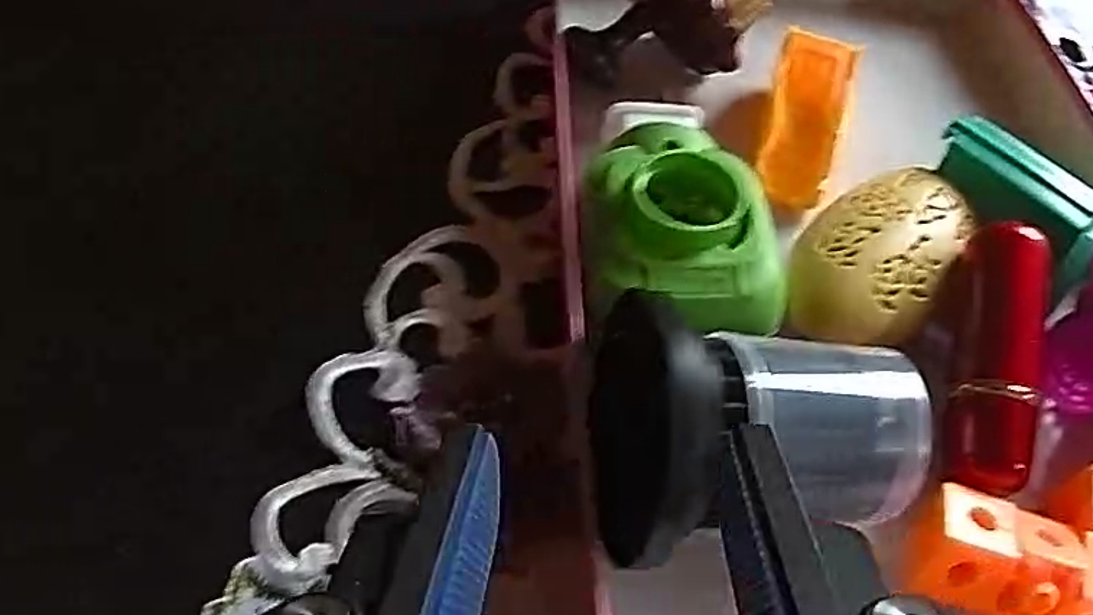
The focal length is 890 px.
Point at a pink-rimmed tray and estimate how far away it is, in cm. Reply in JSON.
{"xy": [952, 42], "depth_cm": 34.3}
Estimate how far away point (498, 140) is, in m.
0.28
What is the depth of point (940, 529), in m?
0.18
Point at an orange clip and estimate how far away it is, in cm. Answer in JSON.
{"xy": [815, 68], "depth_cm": 27.5}
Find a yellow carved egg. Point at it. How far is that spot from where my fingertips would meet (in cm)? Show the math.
Where the fingertips would meet: at (606, 443), depth: about 13.1 cm
Yellow carved egg: at (871, 263), depth: about 21.9 cm
Ahead = object depth - fingertip depth = 21.9 - 13.1 = 8.8 cm
Right of the fingertips: about 6.7 cm
Down from the fingertips: about -2.2 cm
Distance = sqrt(ahead^2 + right^2 + down^2) = sqrt(8.8^2 + 6.7^2 + (-2.2)^2) = 11.3 cm
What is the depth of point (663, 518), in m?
0.15
